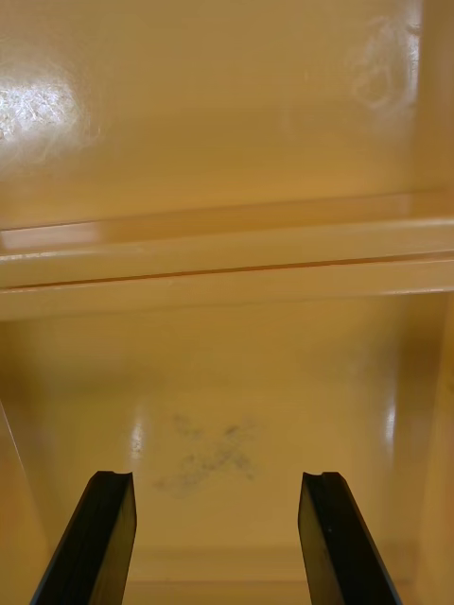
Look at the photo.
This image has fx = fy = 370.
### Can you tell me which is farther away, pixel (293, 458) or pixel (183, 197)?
pixel (293, 458)

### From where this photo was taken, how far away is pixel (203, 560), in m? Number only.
0.304

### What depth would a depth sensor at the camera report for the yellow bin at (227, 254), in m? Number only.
0.155

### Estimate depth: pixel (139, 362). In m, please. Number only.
0.247

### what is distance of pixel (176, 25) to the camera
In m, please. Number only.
0.183

